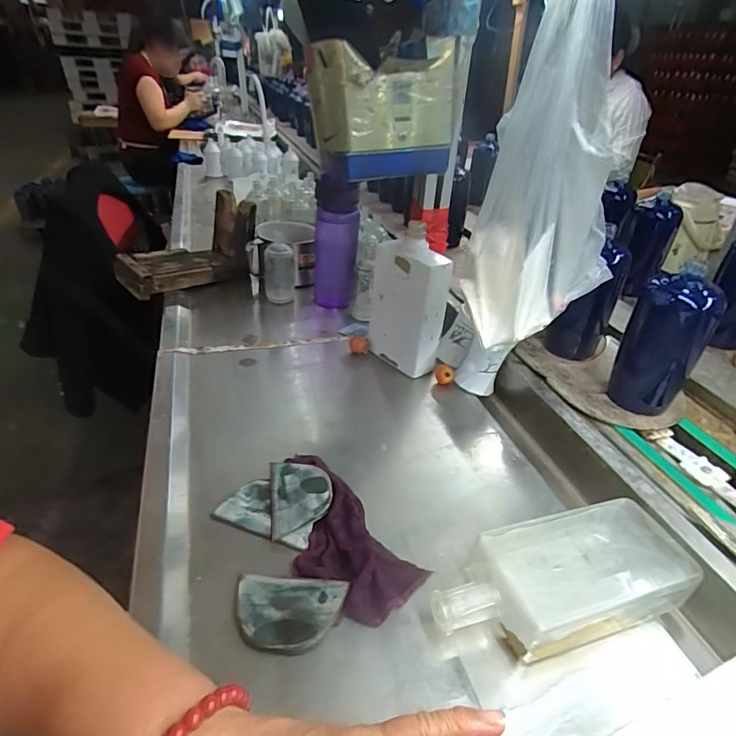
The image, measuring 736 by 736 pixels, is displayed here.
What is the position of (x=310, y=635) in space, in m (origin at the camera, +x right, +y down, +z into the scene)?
(-0.043, 0.200, 0.345)

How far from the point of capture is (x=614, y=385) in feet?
2.03

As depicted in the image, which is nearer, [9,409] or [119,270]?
[119,270]

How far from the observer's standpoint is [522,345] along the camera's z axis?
0.68 meters

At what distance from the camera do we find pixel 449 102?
0.54 meters

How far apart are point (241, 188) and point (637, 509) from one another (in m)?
1.17

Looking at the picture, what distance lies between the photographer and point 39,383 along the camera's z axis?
5.701 ft

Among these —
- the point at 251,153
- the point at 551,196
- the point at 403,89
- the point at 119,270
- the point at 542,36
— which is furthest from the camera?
the point at 251,153

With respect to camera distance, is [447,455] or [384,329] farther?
[384,329]

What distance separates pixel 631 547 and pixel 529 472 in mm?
142

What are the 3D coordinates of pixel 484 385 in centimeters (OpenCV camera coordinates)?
(16.4, 2.4, 64.9)

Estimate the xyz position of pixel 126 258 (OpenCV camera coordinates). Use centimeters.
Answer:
(-43.3, -19.5, 82.5)

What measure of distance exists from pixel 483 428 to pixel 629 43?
1855mm

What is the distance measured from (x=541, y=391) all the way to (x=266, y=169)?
125.8 cm

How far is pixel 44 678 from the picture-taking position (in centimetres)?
21.2

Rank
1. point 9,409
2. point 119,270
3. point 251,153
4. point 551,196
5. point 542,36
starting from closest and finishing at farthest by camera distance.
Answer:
point 542,36
point 551,196
point 119,270
point 251,153
point 9,409

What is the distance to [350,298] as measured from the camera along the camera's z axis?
829 millimetres

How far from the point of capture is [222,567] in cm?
40.0

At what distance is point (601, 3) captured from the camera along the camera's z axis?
0.36 m

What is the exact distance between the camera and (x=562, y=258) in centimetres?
48.6

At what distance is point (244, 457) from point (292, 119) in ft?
7.50

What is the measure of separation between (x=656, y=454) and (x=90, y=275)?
44.50 inches

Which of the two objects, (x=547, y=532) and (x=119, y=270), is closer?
(x=547, y=532)
